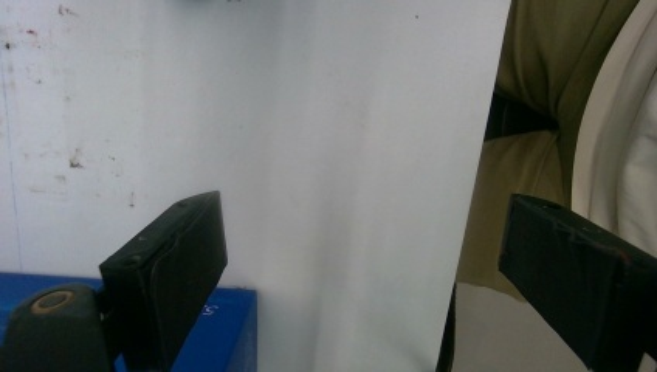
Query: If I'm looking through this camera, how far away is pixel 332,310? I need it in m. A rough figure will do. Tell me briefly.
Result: It's 0.23 metres away.
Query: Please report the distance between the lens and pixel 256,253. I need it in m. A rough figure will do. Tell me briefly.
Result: Roughly 0.23 metres from the viewpoint.
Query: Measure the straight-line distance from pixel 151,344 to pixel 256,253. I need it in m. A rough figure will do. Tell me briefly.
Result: roughly 0.16 metres
